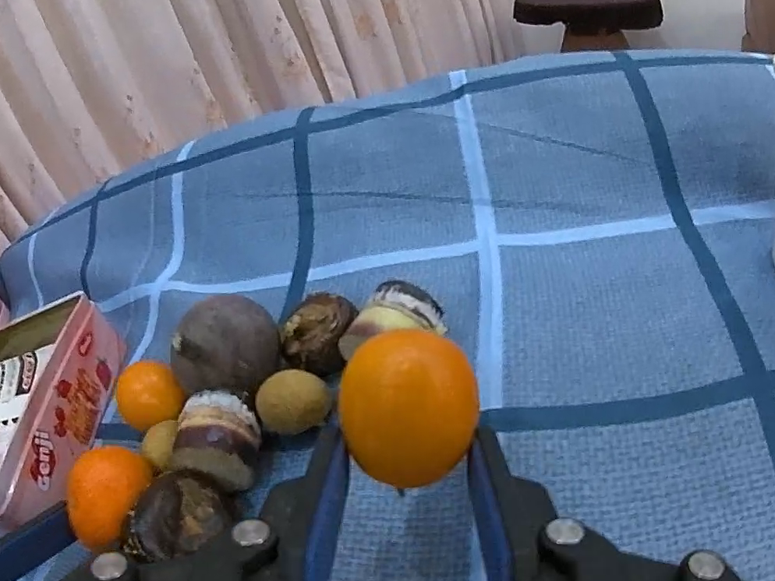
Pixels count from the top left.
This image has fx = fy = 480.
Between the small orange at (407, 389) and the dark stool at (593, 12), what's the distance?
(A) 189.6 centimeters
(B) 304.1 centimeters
(A)
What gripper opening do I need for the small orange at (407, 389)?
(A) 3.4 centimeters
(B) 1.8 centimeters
(A)
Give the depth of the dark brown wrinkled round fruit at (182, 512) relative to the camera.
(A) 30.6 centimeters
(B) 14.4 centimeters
(B)
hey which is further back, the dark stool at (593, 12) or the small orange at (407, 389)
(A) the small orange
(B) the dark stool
(B)
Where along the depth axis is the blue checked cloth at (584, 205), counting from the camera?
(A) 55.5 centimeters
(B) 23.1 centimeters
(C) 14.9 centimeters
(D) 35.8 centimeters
(B)
